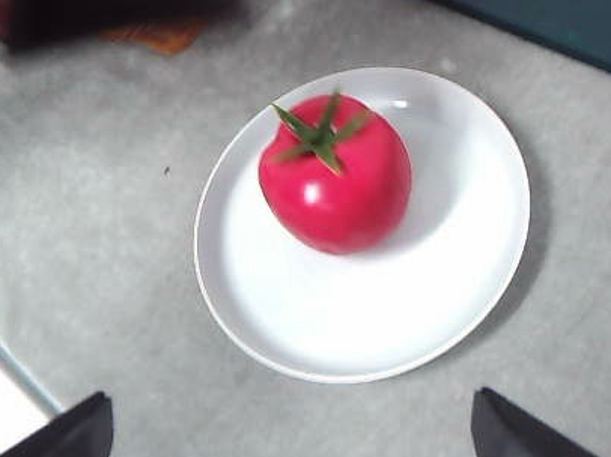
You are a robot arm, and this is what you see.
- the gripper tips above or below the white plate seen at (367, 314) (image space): Below
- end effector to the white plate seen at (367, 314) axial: 21.8 centimeters
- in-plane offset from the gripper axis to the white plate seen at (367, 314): 4.0 centimeters right; 9.0 centimeters down
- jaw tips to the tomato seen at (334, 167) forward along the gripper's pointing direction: 21.5 centimeters
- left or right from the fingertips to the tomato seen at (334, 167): Right
